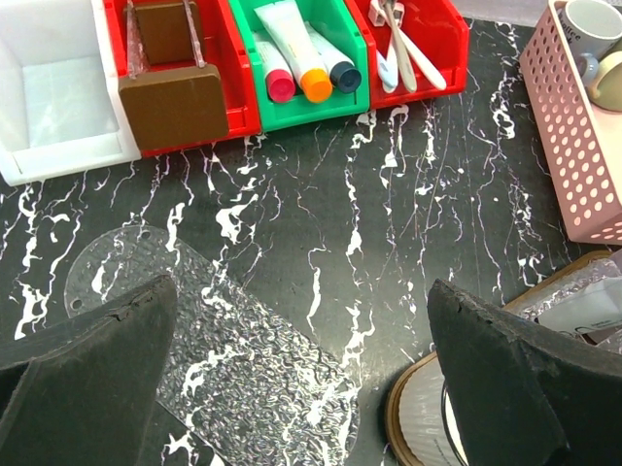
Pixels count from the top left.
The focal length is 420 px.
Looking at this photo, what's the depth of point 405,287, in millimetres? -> 405 millimetres.
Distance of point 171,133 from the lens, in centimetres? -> 35.2 centimetres.
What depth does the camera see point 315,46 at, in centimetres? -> 45.2 centimetres.
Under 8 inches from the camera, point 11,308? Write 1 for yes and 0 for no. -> 0
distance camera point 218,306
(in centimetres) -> 37.9 centimetres.
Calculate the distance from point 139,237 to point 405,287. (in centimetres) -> 25.9 centimetres.
